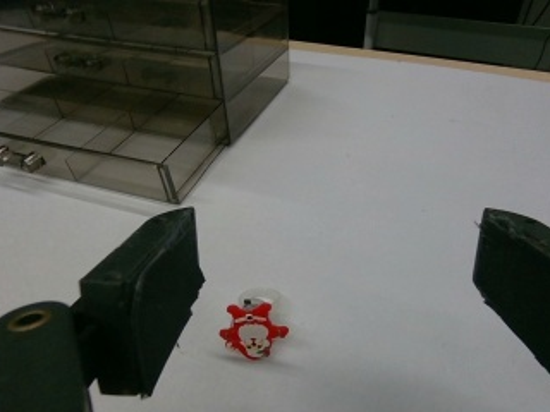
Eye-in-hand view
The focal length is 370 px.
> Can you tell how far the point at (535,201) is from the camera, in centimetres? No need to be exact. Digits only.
23
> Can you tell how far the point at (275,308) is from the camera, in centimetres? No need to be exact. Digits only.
18
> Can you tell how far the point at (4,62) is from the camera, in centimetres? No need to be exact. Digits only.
32
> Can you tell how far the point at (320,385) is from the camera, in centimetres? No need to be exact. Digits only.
15
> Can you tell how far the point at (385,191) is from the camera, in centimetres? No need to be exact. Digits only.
24
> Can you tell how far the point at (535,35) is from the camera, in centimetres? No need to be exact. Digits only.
123
